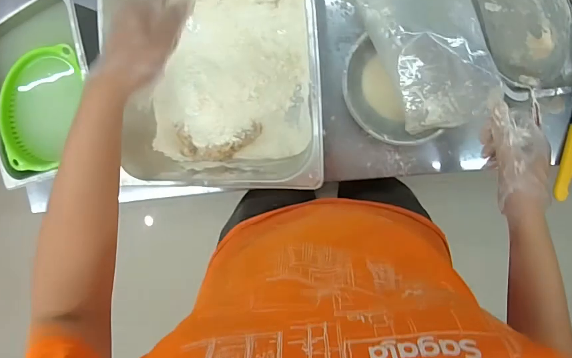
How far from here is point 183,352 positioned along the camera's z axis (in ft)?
0.854

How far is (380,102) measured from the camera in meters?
0.647

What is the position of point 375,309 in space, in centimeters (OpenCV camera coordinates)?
(6.8, 9.4, 28.5)

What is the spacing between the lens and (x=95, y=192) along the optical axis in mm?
374

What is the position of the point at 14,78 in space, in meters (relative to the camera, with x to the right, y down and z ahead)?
(-0.498, -0.202, 0.628)

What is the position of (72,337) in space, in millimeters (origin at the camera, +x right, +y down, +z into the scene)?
(-194, 145, 318)

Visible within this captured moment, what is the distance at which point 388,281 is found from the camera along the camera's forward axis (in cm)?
33.7

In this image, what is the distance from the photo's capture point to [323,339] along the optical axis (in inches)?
10.16

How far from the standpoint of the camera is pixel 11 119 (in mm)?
667

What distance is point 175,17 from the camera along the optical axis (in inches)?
16.36

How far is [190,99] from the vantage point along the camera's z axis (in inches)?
24.92

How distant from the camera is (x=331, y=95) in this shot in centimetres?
69.1
